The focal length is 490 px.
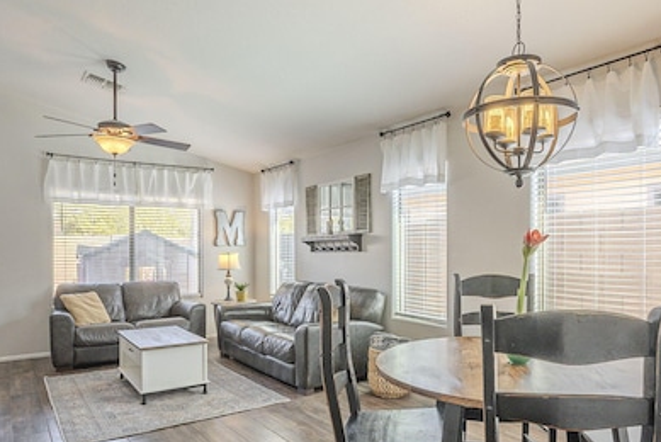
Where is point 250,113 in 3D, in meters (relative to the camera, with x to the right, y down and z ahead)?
(-0.79, -1.08, 5.12)

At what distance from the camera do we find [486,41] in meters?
3.10

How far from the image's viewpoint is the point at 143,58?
423cm

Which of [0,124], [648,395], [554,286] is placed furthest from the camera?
[0,124]

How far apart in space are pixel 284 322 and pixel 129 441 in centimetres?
246

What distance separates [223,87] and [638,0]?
3.32 metres

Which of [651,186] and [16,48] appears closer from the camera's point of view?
[651,186]

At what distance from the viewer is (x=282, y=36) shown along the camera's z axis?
11.5 ft

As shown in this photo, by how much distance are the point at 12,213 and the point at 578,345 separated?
6.43 m

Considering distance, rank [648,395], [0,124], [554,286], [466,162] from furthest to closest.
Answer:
1. [0,124]
2. [466,162]
3. [554,286]
4. [648,395]

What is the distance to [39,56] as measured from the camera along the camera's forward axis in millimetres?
4665

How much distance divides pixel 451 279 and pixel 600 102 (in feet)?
5.83

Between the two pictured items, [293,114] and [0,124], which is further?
[0,124]

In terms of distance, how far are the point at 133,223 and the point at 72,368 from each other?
203cm

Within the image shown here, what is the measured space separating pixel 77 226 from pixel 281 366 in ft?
11.4

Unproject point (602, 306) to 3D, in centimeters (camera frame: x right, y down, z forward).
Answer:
(180, 57, 302)

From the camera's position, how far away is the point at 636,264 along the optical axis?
285cm

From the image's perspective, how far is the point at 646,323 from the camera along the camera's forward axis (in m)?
1.10

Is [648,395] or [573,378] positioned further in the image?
[573,378]

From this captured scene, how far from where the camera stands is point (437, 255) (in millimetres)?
4306

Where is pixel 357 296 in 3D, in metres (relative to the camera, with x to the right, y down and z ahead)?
(0.30, 0.80, 4.99)

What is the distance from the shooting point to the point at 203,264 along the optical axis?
7080 millimetres

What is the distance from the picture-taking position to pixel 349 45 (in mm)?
3476
